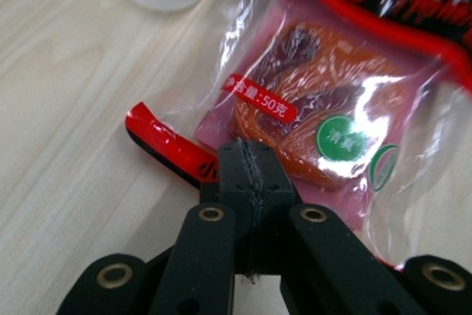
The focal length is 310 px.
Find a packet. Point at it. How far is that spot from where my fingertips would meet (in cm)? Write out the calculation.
Where the fingertips would meet: at (242, 166), depth ≈ 11.4 cm
Packet: at (353, 58), depth ≈ 11.3 cm
Forward = object depth - fingertip depth = 11.3 - 11.4 = -0.1 cm
Right of the fingertips ≈ 4.1 cm
Down from the fingertips ≈ -4.0 cm
Straight-line distance = √(forward² + right² + down²) = √((-0.1)² + 4.1² + (-4.0)²) = 5.7 cm
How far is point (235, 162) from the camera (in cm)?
8.6
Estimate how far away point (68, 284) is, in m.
0.104
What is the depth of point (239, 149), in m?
0.093
